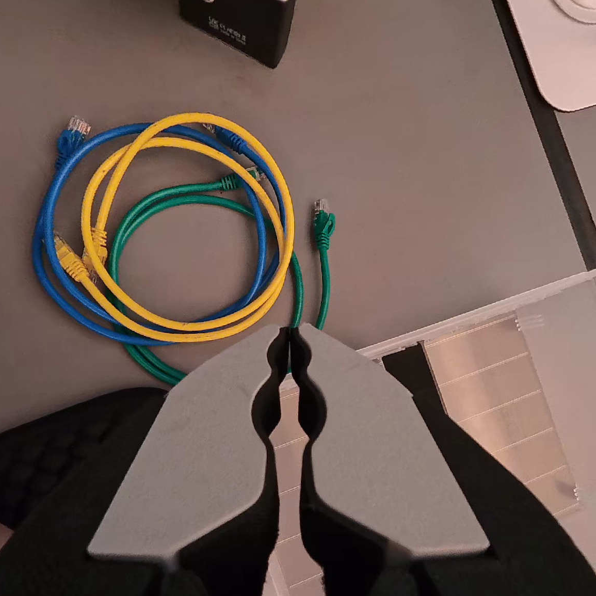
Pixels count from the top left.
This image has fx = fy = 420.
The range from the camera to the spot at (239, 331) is 12.2 inches.
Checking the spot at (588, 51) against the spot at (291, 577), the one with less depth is the spot at (291, 577).
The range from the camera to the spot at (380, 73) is 15.3 inches.
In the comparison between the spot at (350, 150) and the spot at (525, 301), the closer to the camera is the spot at (525, 301).
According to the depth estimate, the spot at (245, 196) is 13.7 inches from the camera.
